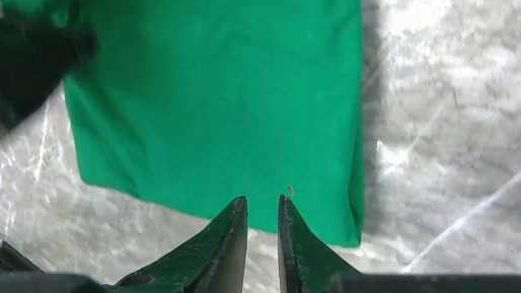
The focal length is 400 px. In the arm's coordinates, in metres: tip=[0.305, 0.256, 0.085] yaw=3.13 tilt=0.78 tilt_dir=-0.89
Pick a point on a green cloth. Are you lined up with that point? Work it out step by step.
Green cloth: at (217, 94)
Going straight down, the gripper lands at: (333, 163)
Gap right in the image ≈ -0.072 m
Gap up in the image ≈ 0.029 m
Image right, in the arm's axes = (cos(yaw), sin(yaw)) = (cos(3.13), sin(3.13)) = (-1.000, 0.012)
Image up, in the arm's axes = (-sin(yaw), cos(yaw)) = (-0.012, -1.000)
Move = gap right × image right + gap up × image up = -0.072 × (-1.000, 0.012) + 0.029 × (-0.012, -1.000) = (0.072, -0.030) m
Goal = tip + move = (0.305, 0.256) + (0.072, -0.030) = (0.377, 0.226) m
Length of the move = √(0.072² + (-0.030)²) = 0.078 m
Lined up (within 0.02 m)? 0.078 ≥ 0.02, so no
